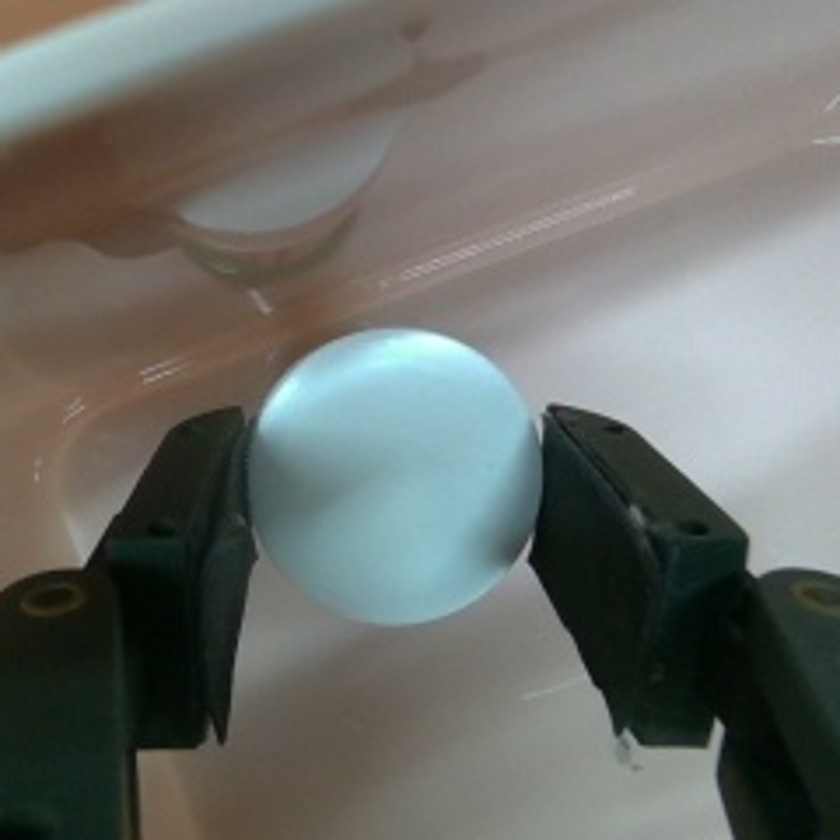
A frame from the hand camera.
1. Let's figure out how wide the pale round ball is. Report lengths in centimeters.
3.7 centimetres.
2. distance from camera to the pale round ball? Report lengths in centimeters.
9.6 centimetres.
